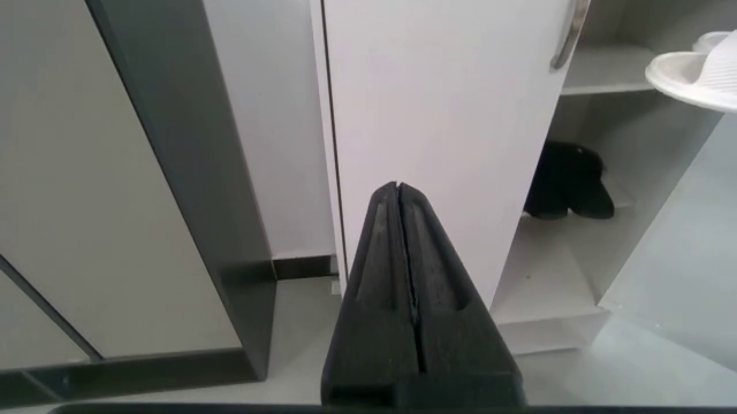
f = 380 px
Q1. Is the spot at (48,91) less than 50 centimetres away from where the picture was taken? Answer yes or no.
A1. Yes.

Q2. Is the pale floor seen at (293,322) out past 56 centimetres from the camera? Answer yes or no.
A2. Yes.

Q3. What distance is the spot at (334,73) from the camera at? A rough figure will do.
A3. Approx. 38 centimetres.

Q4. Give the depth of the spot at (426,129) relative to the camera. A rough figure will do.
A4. Approx. 43 centimetres.

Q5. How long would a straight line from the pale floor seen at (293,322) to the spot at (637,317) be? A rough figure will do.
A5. Approx. 68 centimetres.

